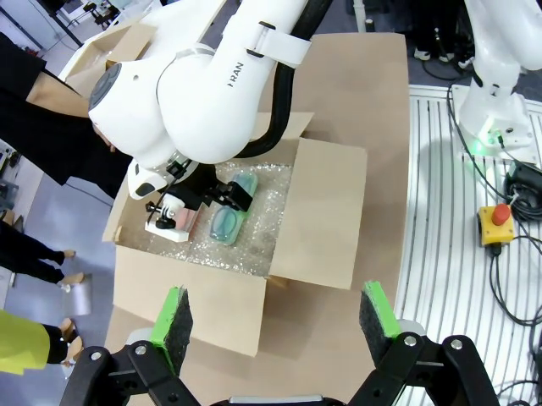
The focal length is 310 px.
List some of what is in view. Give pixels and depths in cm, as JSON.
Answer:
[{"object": "box", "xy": [322, 212], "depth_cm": 47.1}, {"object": "red stop button", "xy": [497, 222], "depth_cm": 51.6}]

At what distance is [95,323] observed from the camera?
5.756ft

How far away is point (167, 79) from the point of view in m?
0.276

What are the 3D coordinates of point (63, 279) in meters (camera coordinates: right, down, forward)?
(-1.566, 0.545, 1.913)

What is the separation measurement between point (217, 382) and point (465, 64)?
2068mm

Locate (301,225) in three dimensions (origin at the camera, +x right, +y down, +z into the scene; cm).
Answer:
(4.6, 2.7, 46.7)

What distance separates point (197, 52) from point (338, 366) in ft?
1.631

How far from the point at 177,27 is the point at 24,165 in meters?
3.426

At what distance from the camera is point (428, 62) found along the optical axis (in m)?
1.673

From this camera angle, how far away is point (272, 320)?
20.72 inches

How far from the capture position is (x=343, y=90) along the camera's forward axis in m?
0.672

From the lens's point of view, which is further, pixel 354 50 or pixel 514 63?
pixel 354 50

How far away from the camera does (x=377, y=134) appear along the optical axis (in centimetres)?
60.1

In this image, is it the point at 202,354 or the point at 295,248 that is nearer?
the point at 295,248

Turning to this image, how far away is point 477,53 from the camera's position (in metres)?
0.493

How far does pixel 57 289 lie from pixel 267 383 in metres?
2.325

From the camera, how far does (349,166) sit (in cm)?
49.6

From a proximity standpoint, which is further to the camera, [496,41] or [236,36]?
[496,41]
